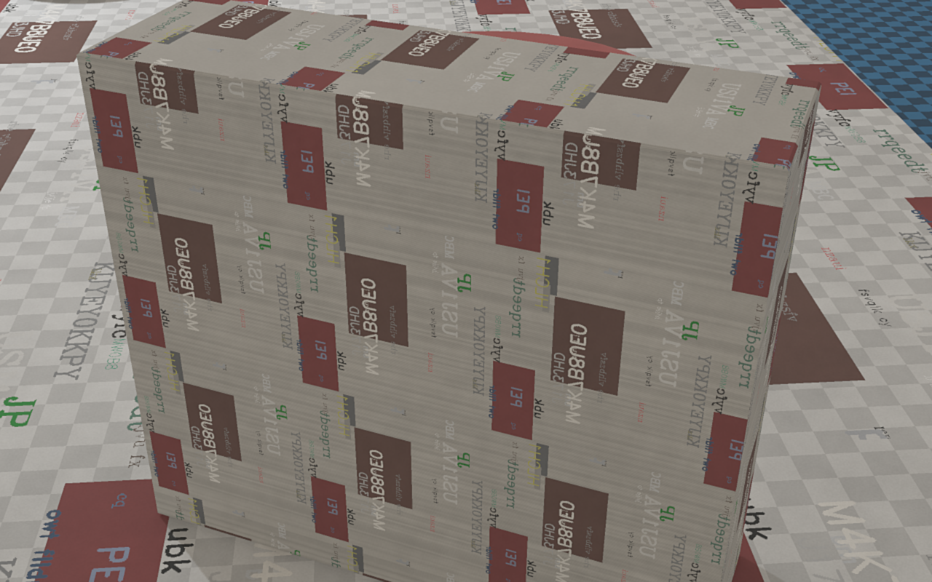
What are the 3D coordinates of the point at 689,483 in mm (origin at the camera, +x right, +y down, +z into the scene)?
(64, 55, 334)

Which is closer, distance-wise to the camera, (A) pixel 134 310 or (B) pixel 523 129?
(B) pixel 523 129

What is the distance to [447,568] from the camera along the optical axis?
0.390 meters

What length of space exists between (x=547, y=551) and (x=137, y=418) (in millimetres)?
202

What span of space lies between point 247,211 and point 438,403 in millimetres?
82

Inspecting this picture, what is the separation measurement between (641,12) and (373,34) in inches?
24.67

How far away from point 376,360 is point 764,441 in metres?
0.194

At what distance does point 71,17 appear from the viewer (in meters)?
0.923

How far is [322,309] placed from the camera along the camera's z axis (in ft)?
1.163

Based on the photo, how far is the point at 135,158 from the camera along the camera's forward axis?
0.353 metres

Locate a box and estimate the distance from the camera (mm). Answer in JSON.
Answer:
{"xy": [446, 289], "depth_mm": 333}

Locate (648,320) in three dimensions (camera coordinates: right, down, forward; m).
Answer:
(0.049, 0.008, 0.312)

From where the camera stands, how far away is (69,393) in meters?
0.500

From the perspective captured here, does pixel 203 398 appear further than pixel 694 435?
Yes

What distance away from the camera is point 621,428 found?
13.14 inches

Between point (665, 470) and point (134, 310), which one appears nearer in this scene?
point (665, 470)

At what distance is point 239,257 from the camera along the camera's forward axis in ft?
1.170

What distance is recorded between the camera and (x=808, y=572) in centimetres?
41.2
